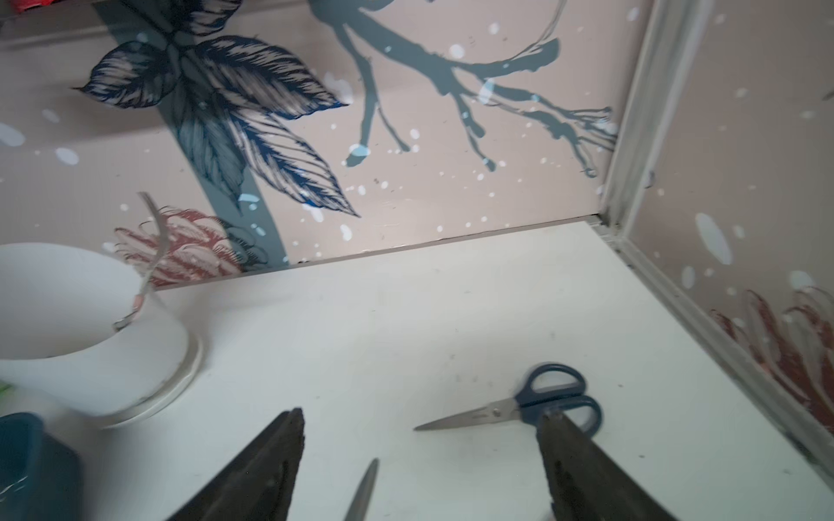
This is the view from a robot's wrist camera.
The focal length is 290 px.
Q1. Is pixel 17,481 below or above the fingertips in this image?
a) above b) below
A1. b

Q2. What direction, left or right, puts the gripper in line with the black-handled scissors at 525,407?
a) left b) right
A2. b

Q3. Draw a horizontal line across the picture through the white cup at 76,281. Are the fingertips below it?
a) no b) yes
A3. b

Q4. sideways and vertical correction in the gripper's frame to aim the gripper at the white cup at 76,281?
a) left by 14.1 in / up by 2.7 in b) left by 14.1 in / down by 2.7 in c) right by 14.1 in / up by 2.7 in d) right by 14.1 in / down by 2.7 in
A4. b

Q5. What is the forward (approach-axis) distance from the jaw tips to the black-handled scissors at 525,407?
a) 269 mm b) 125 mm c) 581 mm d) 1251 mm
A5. b

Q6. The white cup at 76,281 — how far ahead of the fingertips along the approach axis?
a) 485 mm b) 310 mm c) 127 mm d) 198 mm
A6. d

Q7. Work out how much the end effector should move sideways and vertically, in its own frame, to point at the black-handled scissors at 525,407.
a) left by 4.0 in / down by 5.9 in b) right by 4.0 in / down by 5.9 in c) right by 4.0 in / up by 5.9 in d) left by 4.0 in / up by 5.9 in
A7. b

